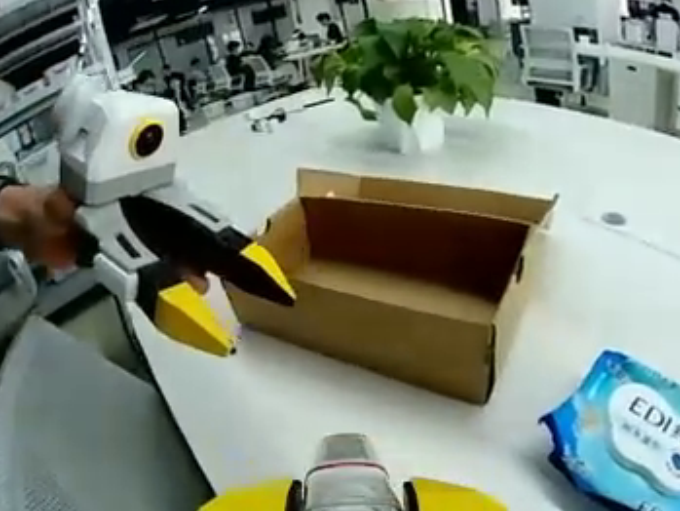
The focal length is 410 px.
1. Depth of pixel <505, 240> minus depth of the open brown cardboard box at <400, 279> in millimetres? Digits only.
-84
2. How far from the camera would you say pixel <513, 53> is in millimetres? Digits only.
3746
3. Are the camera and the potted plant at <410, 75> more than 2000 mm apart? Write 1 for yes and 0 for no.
0
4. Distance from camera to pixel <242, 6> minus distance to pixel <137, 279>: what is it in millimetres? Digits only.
4842
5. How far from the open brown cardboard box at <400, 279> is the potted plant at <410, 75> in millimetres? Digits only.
433
